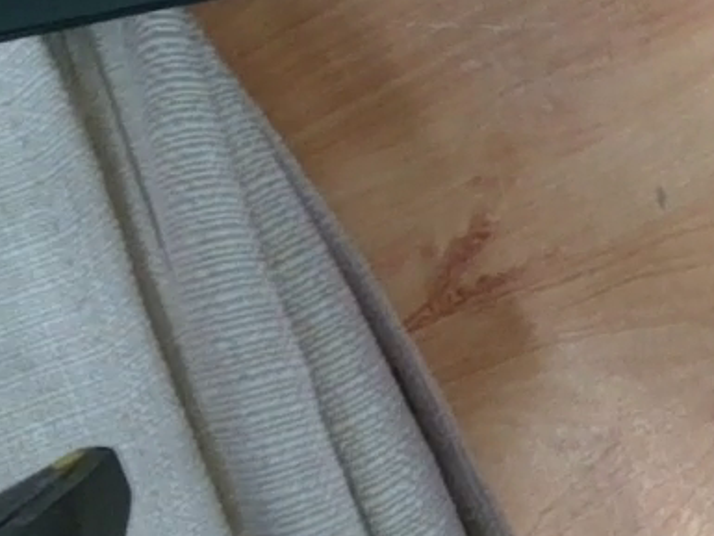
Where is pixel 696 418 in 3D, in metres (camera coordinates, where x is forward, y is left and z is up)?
(0.203, -0.059, -0.026)

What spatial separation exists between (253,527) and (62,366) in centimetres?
3.9

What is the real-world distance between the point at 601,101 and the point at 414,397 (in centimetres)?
5.8

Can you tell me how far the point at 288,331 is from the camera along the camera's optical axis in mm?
186

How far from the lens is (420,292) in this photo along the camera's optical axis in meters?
0.196

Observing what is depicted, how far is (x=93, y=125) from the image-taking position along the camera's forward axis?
0.189m

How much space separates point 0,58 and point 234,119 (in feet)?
0.117

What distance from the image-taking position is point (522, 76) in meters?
0.196

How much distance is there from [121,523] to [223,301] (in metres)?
0.044

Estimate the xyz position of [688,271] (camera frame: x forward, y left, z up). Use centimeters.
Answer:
(20.2, -5.7, -0.1)

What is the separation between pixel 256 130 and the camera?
0.188m

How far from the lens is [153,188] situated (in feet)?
0.610

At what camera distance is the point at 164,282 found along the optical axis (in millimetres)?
188

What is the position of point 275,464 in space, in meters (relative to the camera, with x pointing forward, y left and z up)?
(0.186, 0.012, -0.030)

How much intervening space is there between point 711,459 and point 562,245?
46 millimetres

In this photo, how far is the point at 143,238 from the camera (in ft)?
0.620

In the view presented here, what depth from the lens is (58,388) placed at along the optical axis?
0.190 m
